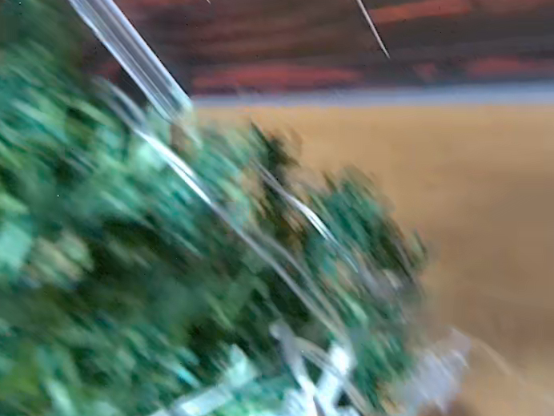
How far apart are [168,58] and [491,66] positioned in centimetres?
54.0

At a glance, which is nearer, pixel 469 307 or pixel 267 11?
pixel 469 307

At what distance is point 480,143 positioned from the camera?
1.704 feet

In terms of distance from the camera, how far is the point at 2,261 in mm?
133

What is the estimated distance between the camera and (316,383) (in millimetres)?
162

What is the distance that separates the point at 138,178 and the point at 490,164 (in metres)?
0.429

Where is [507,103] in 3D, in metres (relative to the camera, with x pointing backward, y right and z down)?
(-0.530, 0.240, -0.101)

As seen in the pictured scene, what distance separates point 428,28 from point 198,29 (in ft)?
1.184

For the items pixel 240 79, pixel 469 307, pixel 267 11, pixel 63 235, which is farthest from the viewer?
pixel 240 79

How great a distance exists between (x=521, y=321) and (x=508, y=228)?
0.266 ft

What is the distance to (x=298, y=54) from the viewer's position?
69.3 cm

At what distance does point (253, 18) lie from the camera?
68.6 centimetres

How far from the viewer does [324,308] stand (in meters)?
0.165

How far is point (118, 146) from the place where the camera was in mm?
148

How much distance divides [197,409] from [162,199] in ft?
0.194

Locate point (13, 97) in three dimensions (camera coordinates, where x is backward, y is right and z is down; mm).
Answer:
(-145, -68, -27)

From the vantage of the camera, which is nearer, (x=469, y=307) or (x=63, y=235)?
(x=63, y=235)

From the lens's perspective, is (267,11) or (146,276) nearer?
(146,276)

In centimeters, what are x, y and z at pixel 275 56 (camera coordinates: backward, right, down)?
(-72.4, 0.1, -19.5)

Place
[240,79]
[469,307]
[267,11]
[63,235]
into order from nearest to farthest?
[63,235], [469,307], [267,11], [240,79]

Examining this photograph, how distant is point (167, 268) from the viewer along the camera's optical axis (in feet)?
0.509

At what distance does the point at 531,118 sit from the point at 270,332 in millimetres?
438

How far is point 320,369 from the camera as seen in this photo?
6.47 inches
